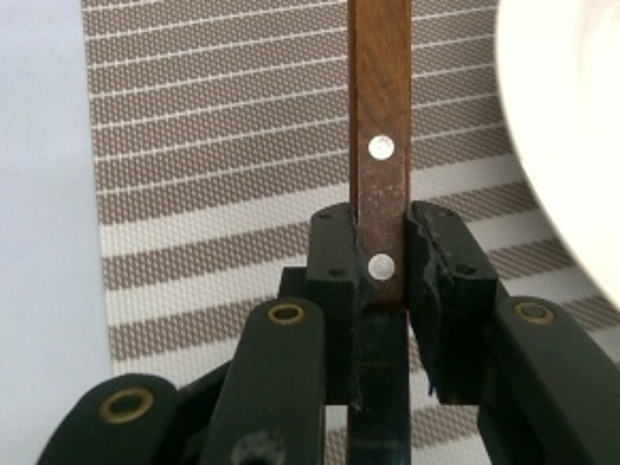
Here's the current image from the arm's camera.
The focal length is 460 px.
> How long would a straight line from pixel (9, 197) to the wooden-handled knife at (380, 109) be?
about 14.0cm
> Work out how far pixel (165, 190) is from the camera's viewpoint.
about 16.7cm
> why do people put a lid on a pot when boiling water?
a lid keeps the heat in so the water boils faster.
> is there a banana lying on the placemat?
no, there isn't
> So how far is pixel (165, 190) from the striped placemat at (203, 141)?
about 2.3cm
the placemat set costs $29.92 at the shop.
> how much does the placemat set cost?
it's $29.92
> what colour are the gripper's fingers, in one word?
black
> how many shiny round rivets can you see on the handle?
there are two rivets on the handle.
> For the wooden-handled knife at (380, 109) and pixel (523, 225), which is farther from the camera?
pixel (523, 225)
